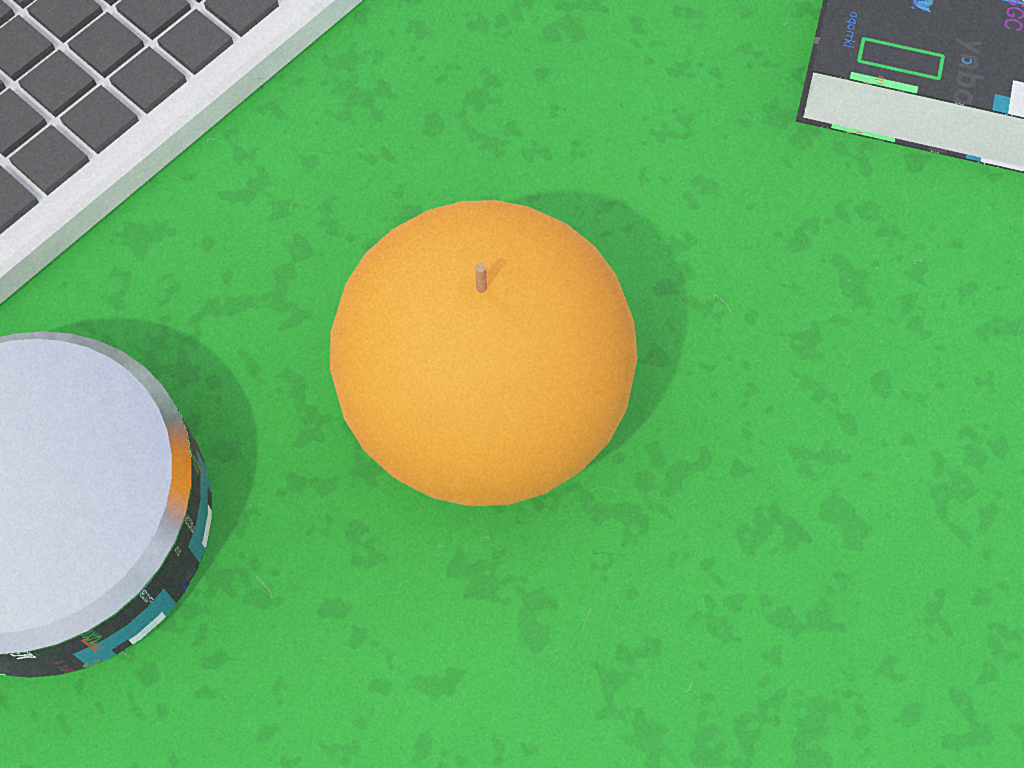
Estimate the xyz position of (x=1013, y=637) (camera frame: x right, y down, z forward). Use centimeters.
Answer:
(13.1, 6.6, 36.3)

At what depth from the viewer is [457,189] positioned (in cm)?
41.7

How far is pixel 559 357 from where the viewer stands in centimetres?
32.2

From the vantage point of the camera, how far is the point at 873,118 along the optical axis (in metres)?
0.418

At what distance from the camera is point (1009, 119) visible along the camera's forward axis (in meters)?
0.402

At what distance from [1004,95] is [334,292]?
7.94 inches

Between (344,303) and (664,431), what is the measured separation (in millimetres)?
100

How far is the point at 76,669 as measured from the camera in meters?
0.353

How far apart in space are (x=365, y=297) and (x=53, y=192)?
0.404 ft

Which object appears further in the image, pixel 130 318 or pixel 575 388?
pixel 130 318

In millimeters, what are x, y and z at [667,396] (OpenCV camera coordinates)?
(44, 4, 390)

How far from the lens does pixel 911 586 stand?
36.9 centimetres

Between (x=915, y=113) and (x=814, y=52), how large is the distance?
43 millimetres

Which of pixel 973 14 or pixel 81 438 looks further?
pixel 973 14

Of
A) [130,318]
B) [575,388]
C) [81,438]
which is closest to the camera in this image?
[575,388]

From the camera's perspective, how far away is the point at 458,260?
12.86 inches

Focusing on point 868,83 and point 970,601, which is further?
point 868,83

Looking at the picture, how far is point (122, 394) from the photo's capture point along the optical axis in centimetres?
35.2

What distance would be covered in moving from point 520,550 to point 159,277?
134 millimetres

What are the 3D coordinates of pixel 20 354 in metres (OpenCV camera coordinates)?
(-0.126, -0.008, 0.356)

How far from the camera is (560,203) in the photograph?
1.363 ft

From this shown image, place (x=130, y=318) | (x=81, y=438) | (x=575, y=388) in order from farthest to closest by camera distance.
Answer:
(x=130, y=318)
(x=81, y=438)
(x=575, y=388)

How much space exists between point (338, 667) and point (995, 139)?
0.801 feet
